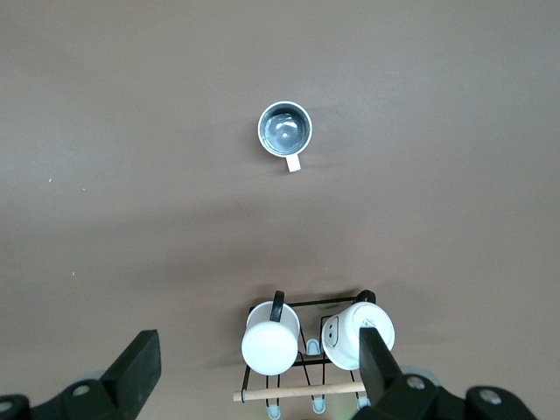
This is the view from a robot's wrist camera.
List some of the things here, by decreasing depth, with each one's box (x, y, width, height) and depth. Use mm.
1. black wire rack: [241, 290, 134, 129]; 608 mm
2. white mug: [258, 102, 54, 70]; 568 mm
3. white mug: [321, 302, 74, 68]; 522 mm
4. white mug: [242, 290, 58, 85]; 507 mm

